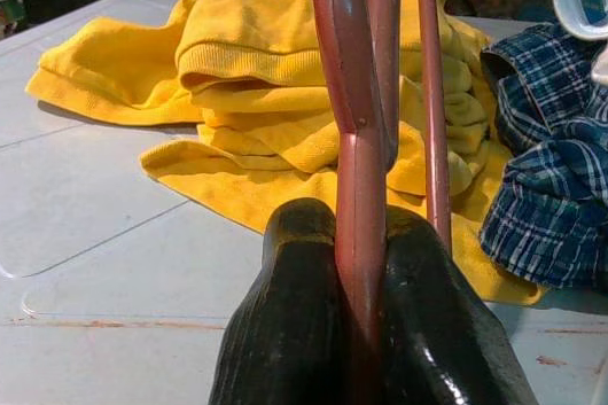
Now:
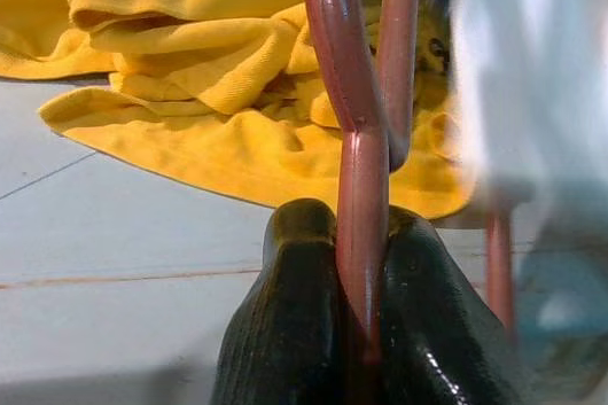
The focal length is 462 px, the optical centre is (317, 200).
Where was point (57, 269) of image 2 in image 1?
[163, 312]
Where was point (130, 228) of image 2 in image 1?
[223, 277]
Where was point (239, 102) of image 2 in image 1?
[319, 162]
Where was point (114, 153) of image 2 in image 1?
[204, 202]
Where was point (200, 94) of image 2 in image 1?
[283, 152]
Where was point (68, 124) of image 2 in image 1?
[163, 171]
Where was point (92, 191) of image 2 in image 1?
[187, 237]
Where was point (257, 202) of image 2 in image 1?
hidden
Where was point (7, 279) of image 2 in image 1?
[121, 318]
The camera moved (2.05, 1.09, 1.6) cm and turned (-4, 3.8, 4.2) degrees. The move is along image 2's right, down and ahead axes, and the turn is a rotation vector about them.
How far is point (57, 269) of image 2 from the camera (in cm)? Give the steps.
Match in image 1: (163, 312)
Lens distortion: small
With the camera's turn undone = (163, 312) rotated by (4, -3.8, -4.2) degrees = (138, 293)
Disparity in x = 138 − 57 = 81 px
Pixels from centre = 138 − 317 = -179 px
Depth = (focal length × move right − pixels from centre × move ahead) ÷ disparity = (462 × 2.05 − (-179) × 1.6) ÷ 81 = (947.1 − (-286.4)) ÷ 81 = 1233.5 ÷ 81 = 15.2 cm
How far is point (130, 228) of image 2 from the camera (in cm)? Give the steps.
Match in image 1: (223, 277)
Lens distortion: small
With the camera's turn undone = (223, 277) rotated by (4, -3.8, -4.2) degrees = (196, 253)
Disparity in x = 196 − 130 = 66 px
Pixels from centre = 196 − 317 = -121 px
Depth = (focal length × move right − pixels from centre × move ahead) ÷ disparity = (462 × 2.05 − (-121) × 1.6) ÷ 66 = (947.1 − (-193.6)) ÷ 66 = 1140.7 ÷ 66 = 17.3 cm
